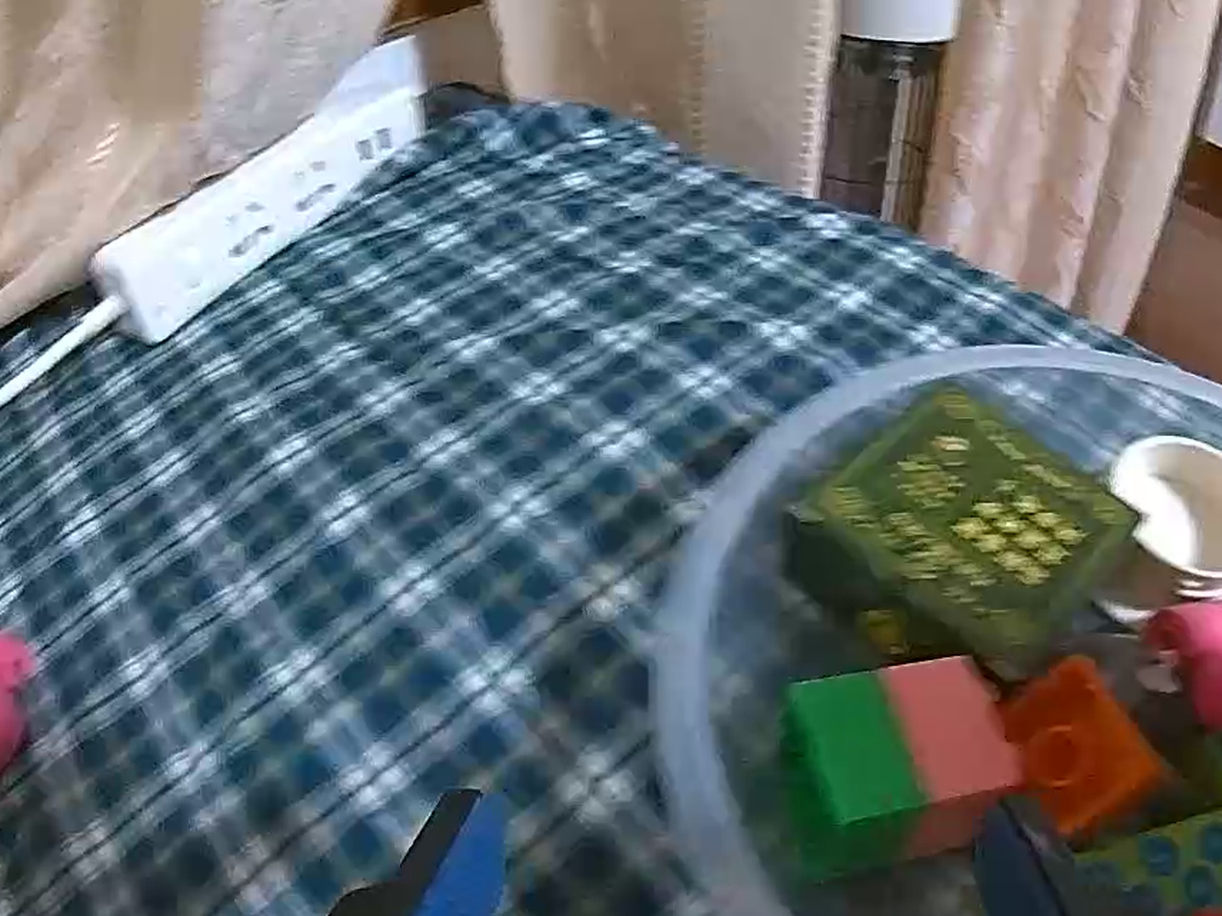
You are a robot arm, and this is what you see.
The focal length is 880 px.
**Question:** With the camera held level facing north, which way from centre lies the green box at (958, 536), east or west?
**Answer:** east

**Question:** If the left and right halves of the photo were swapped, would the green box at (958, 536) end up in the left half?
**Answer:** yes

